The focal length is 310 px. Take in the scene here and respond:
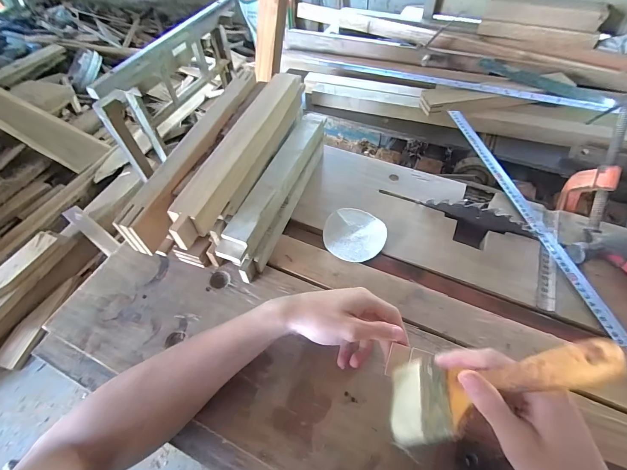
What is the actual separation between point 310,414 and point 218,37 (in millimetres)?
1663

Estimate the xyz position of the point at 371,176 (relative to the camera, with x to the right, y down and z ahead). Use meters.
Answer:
(0.102, -0.104, 0.555)

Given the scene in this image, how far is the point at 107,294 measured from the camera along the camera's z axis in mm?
431

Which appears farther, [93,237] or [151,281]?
[93,237]

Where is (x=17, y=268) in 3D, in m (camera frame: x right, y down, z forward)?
(-1.246, 0.140, 1.313)

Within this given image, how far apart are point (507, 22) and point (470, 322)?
937 mm

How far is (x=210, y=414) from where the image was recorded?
34.0cm

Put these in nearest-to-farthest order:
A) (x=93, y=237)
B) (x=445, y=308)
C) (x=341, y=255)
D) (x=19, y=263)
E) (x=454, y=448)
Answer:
(x=454, y=448) < (x=445, y=308) < (x=341, y=255) < (x=19, y=263) < (x=93, y=237)

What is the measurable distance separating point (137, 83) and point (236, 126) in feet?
3.330

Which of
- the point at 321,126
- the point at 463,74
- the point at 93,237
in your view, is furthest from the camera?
the point at 93,237

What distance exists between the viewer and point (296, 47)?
38.53 inches

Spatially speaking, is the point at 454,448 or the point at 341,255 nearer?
the point at 454,448

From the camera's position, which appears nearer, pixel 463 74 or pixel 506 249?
pixel 506 249

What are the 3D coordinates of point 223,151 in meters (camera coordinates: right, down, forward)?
(-0.111, -0.103, 0.386)

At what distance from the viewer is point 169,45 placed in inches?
47.48

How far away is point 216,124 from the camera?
460 mm

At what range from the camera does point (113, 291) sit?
43.5 centimetres

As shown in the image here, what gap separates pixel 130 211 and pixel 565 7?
1.151 metres

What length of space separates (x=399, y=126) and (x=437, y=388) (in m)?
0.641

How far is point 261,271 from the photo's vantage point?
0.442m

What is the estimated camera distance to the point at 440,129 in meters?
0.721

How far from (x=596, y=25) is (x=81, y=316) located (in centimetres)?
129.6

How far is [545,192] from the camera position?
2.433 ft
